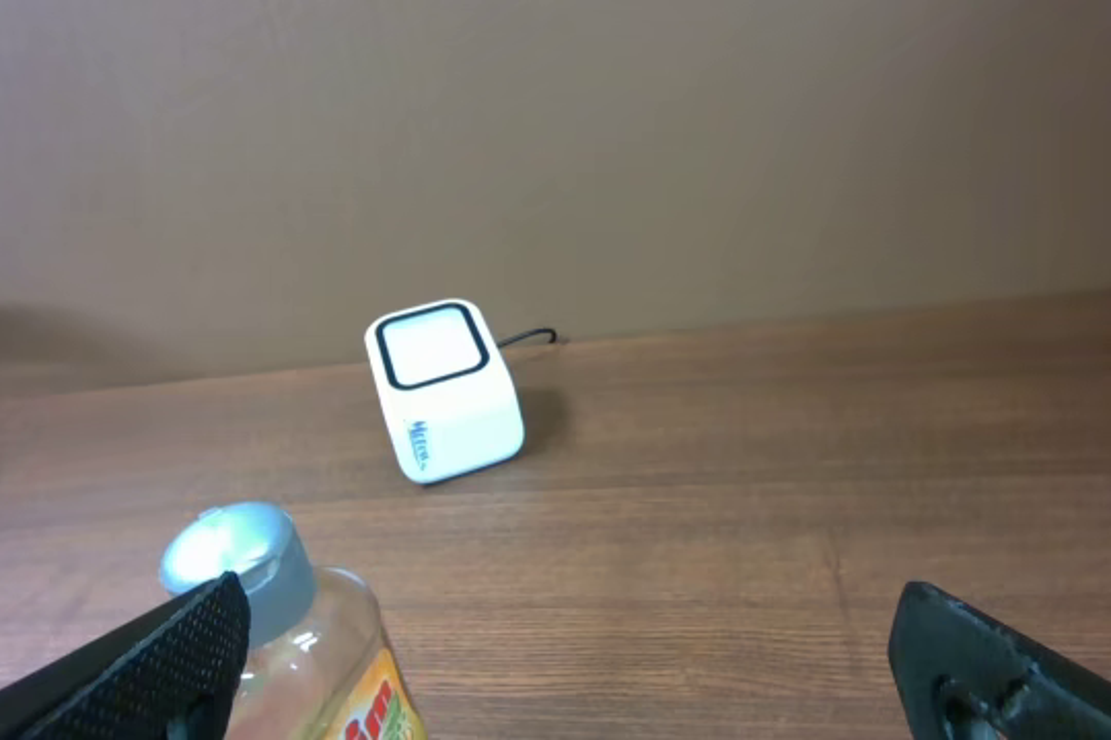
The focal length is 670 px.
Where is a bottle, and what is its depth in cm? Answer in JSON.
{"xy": [321, 689], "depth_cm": 16.9}
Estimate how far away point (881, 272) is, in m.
0.573
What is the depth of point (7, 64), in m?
0.574
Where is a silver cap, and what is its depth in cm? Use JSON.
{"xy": [239, 537], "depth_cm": 16.0}
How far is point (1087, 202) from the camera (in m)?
0.528
